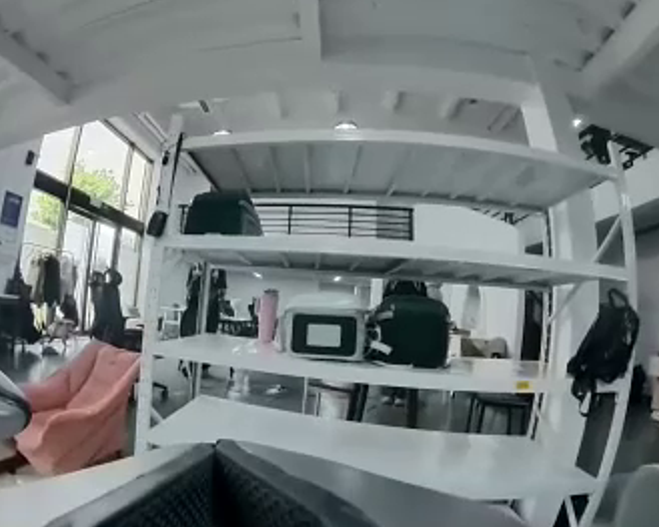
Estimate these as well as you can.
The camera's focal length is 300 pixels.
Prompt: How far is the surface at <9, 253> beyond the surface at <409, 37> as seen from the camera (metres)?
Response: 0.64 meters

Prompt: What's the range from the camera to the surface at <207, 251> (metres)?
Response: 1.16 meters

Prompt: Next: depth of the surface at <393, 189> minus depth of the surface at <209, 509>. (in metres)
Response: 1.58 meters

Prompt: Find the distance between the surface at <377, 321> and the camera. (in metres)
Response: 1.18 meters

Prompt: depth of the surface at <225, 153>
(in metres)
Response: 1.24 meters

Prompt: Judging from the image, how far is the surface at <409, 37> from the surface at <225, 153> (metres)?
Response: 1.48 meters

